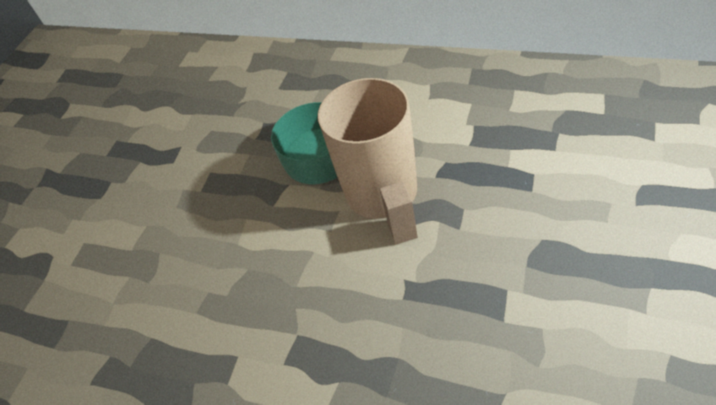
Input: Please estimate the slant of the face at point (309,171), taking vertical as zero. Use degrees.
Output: 2°
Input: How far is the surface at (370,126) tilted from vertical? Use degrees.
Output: 2°
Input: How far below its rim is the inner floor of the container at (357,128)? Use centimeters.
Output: 15.0 cm
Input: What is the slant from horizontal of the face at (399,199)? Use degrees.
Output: 1°
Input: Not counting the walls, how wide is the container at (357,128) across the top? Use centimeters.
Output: 10.4 cm
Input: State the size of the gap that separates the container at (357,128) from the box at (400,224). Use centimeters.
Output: 0.8 cm
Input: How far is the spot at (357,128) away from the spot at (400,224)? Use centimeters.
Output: 15.0 cm
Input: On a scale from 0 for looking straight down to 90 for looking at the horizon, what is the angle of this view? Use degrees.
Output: 39°
